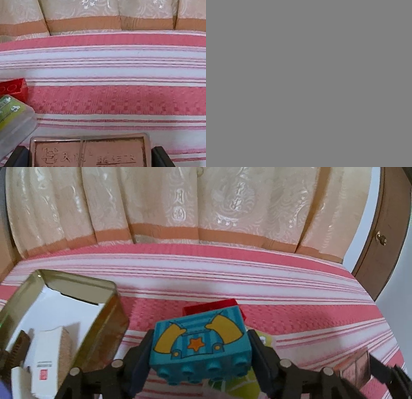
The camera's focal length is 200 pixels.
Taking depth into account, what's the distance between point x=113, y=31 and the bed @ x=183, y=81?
~20.0 cm
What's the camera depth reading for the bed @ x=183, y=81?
~24.3 cm
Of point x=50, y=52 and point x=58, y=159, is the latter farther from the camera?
no
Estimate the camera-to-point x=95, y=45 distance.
~34.4 cm
